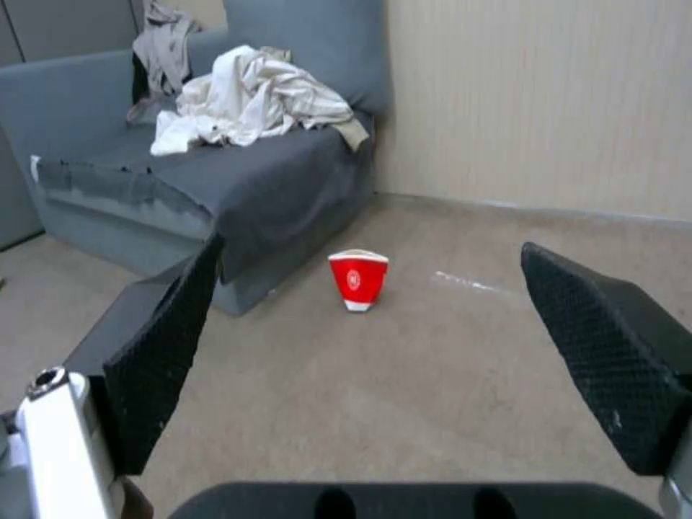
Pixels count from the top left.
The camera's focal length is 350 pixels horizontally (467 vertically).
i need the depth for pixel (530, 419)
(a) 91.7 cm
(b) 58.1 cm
(b) 58.1 cm
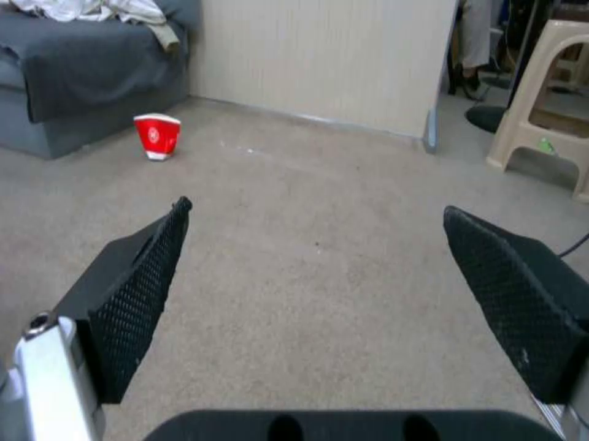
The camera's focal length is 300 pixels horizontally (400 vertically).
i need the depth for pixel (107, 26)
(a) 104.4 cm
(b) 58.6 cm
(a) 104.4 cm
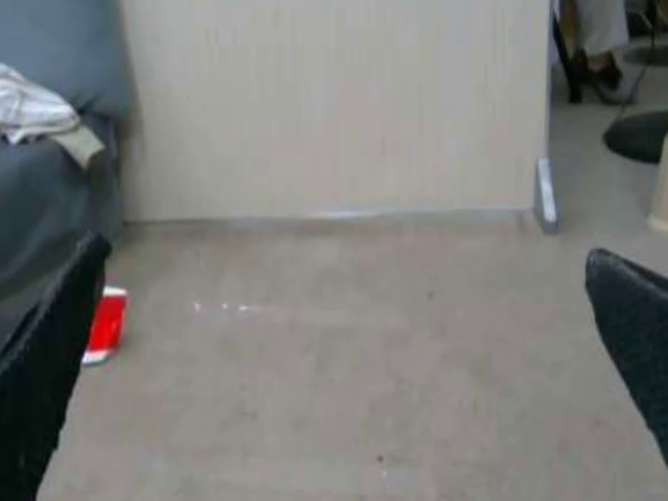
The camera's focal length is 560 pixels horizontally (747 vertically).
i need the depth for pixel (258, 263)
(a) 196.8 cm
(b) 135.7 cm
(b) 135.7 cm
